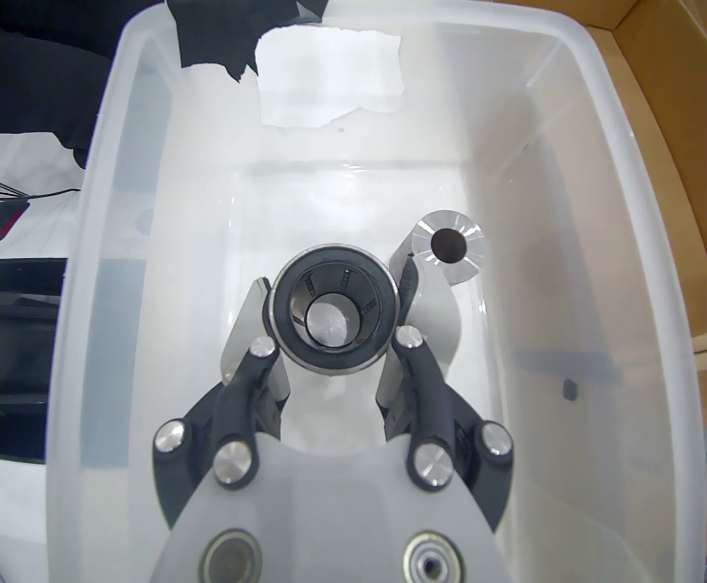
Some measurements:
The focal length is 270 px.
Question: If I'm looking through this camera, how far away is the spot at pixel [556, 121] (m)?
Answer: 0.115

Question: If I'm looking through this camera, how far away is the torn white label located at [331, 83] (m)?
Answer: 0.129

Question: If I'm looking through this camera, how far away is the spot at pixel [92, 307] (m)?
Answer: 0.077

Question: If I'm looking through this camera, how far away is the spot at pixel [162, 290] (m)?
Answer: 0.117

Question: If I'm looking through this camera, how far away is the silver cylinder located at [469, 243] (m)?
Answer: 0.128

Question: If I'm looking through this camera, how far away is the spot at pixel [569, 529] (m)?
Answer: 0.106

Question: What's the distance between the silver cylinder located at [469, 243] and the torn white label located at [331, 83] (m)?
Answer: 0.106

